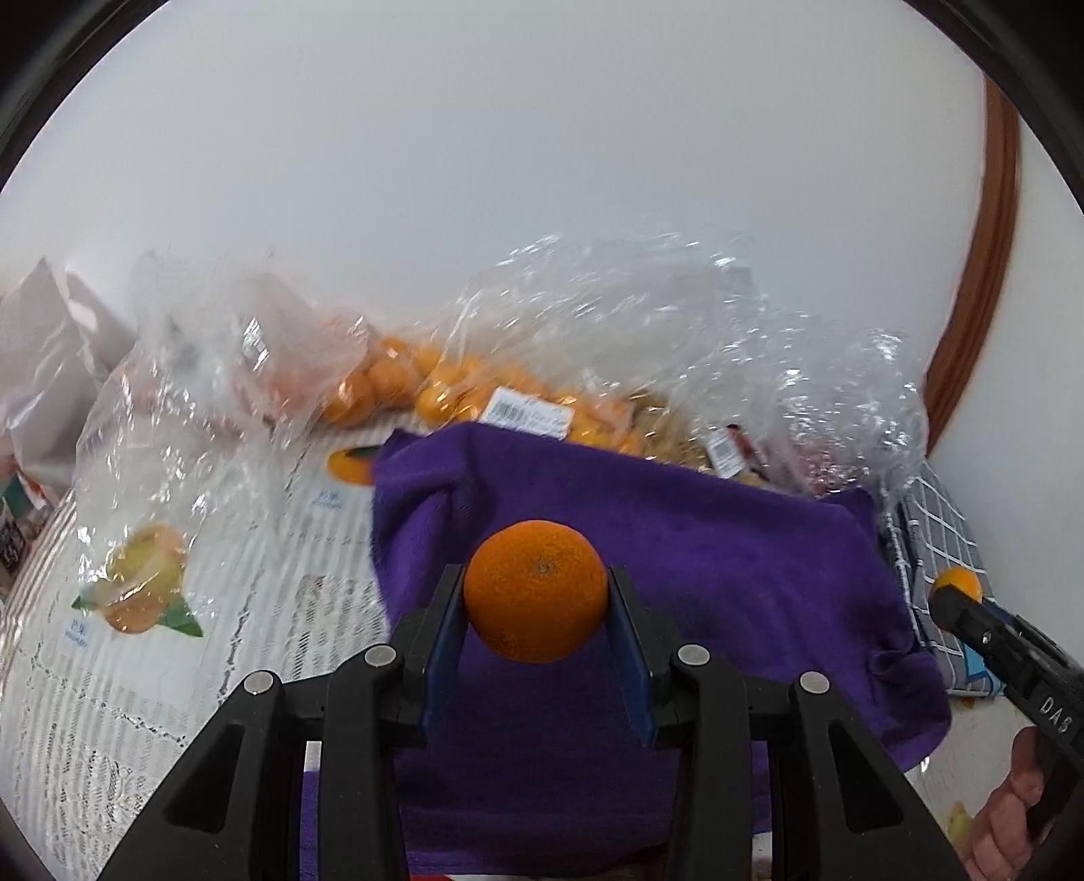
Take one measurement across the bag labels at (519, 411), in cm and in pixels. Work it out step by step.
True span ≈ 5.8 cm
Edge pixels: (488, 403), (569, 425)
Apparent span = √((569 − 488)² + (425 − 403)²) = 84 px
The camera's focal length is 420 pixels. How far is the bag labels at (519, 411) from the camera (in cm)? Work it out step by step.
Distance = focal length × true span / apparent span = 420 × 5.8 / 84 = 29.0 cm
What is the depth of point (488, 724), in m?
0.14
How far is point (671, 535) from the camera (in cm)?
25.8
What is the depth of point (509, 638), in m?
0.10
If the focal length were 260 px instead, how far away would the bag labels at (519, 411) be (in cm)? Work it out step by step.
Distance = focal length × true span / apparent span = 260 × 5.8 / 84 = 18.0 cm
